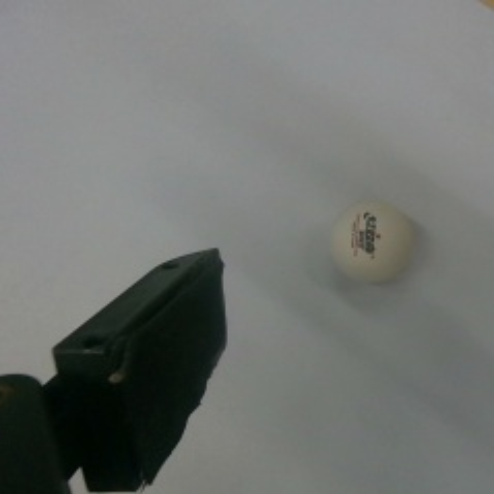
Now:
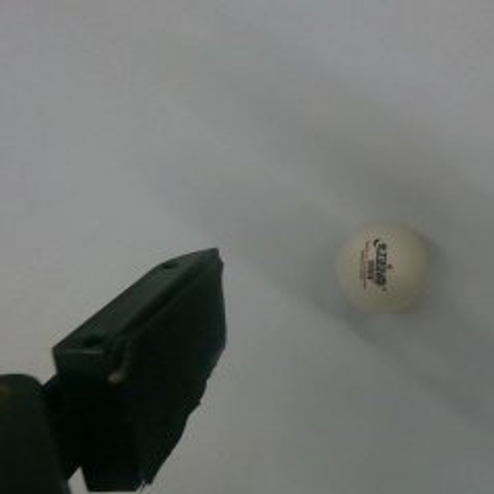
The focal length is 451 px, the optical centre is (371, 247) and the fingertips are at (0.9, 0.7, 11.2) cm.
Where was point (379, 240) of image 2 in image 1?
[369, 214]
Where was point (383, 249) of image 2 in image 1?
[373, 221]
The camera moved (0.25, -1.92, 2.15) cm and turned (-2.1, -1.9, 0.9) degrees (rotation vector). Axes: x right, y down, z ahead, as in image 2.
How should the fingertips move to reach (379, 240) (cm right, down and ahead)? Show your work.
Match in image 1: (369, 214)
Lens distortion: small
With the camera's turn undone = (369, 214) rotated by (2.1, 1.9, -0.9) degrees = (383, 197)
Parallax in y = 197 - 240 = -43 px
Pixels from centre = 197 - 247 = -50 px
Depth = (focal length * move down - pixels from centre * move ahead) / parallax = (451 * (-1.92) - (-50) * 2.15) / (-43) = (-865.92 - (-107.5)) / (-43) = -758.42 / (-43) = 17.6 cm
Right of the camera = (x - centre x) * depth / focal length = (379 - 371) * 17.6 / 451 = 0.3 cm
Down from the camera = (y - centre y) * depth / focal length = (240 - 247) * 17.6 / 451 = -0.3 cm
Offset = (right, down, depth) - fingertips = (0.3, -0.3, 17.6) - (0.9, 0.7, 11.2) = (-0.6, -1.0, 6.4) cm
Is that point where the fingertips would close? no
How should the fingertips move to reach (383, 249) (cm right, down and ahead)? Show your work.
Match in image 1: (373, 221)
Lens distortion: small
With the camera's turn undone = (373, 221) rotated by (2.1, 1.9, -0.9) degrees = (387, 204)
Parallax in y = 204 - 249 = -45 px
Pixels from centre = 204 - 247 = -43 px
Depth = (focal length * move down - pixels from centre * move ahead) / parallax = (451 * (-1.92) - (-43) * 2.15) / (-45) = (-865.92 - (-92.45)) / (-45) = -773.47 / (-45) = 17.2 cm
Right of the camera = (x - centre x) * depth / focal length = (383 - 371) * 17.2 / 451 = 0.5 cm
Down from the camera = (y - centre y) * depth / focal length = (249 - 247) * 17.2 / 451 = 0.1 cm
Offset = (right, down, depth) - fingertips = (0.5, 0.1, 17.2) - (0.9, 0.7, 11.2) = (-0.4, -0.6, 6.0) cm
Is that point where the fingertips would close? no
